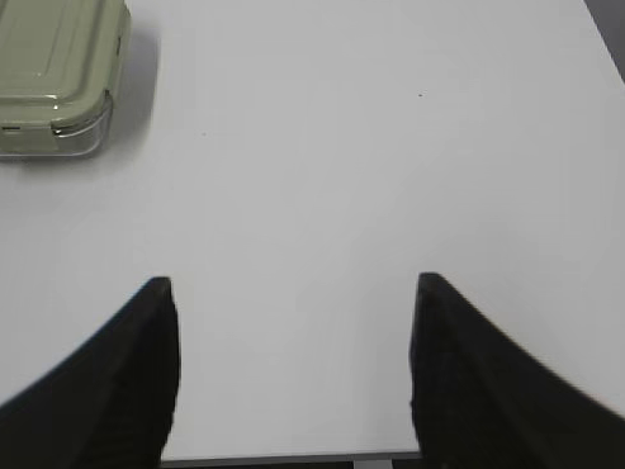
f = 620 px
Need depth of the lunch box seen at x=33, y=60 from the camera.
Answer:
About 37.4 centimetres.
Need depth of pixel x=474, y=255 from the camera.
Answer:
About 39.8 centimetres.
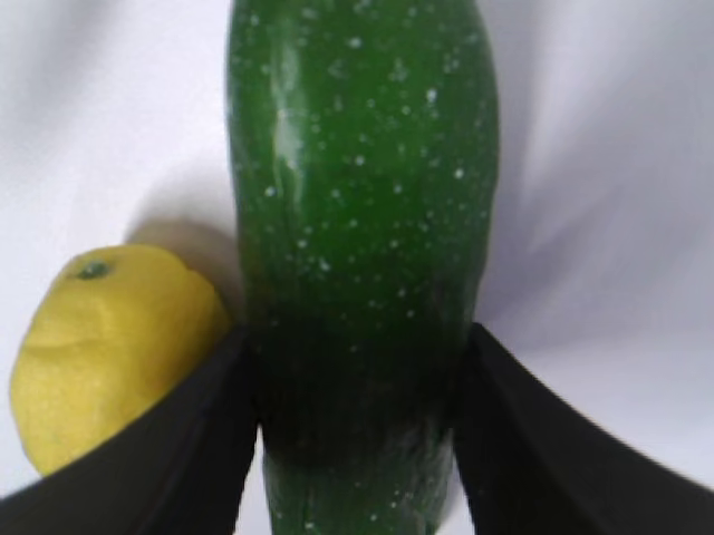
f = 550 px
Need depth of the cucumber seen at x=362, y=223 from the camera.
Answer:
About 8.0 centimetres.
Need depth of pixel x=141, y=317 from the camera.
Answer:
About 10.1 centimetres.
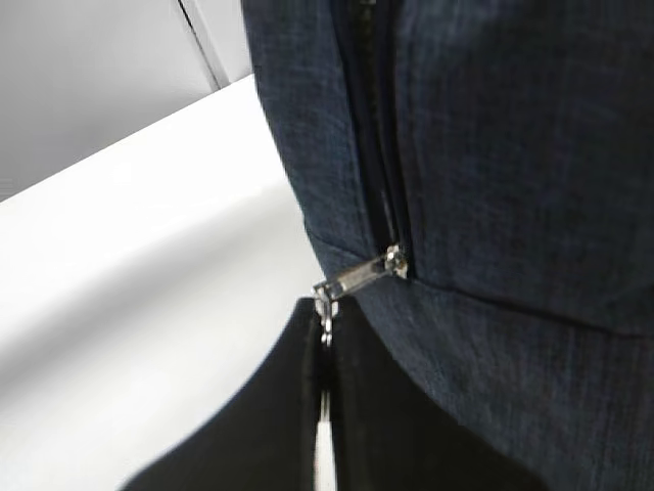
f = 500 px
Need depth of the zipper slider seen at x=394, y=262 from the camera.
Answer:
About 12.5 centimetres.
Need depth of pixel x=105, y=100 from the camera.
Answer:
About 69.2 centimetres.
